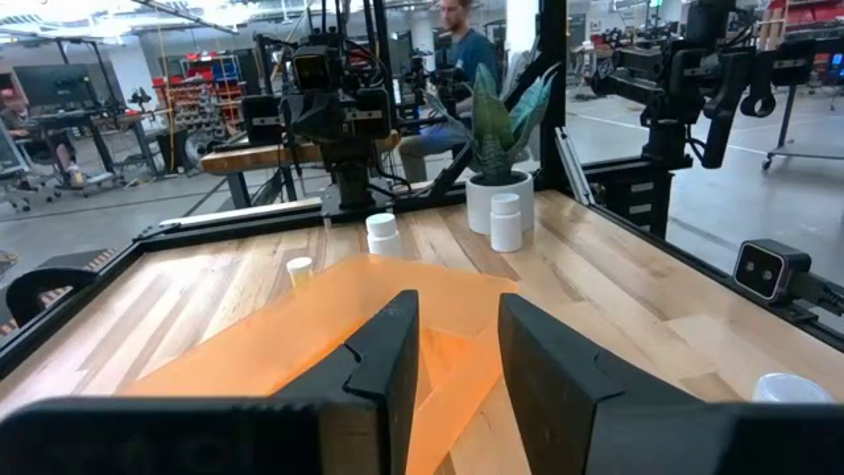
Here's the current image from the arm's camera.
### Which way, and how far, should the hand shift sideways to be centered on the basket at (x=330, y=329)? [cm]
Left 10.8 cm.

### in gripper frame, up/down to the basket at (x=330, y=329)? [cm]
Down 17.8 cm.

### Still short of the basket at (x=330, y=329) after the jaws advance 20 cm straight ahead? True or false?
True.

